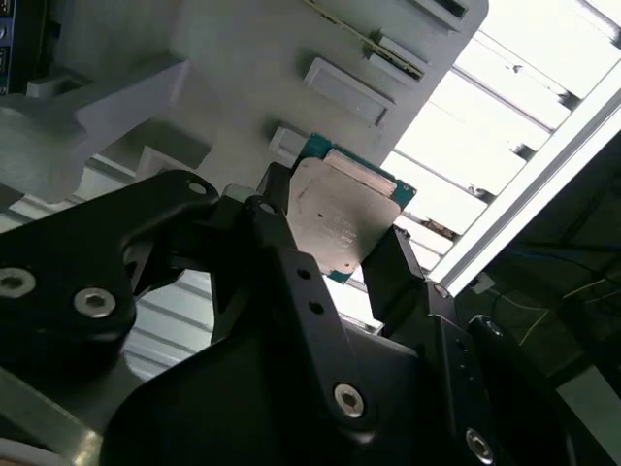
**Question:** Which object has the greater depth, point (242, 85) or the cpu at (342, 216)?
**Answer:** point (242, 85)

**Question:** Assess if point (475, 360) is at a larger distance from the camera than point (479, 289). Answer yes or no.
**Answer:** no

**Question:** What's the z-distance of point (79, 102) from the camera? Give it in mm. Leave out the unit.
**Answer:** 142

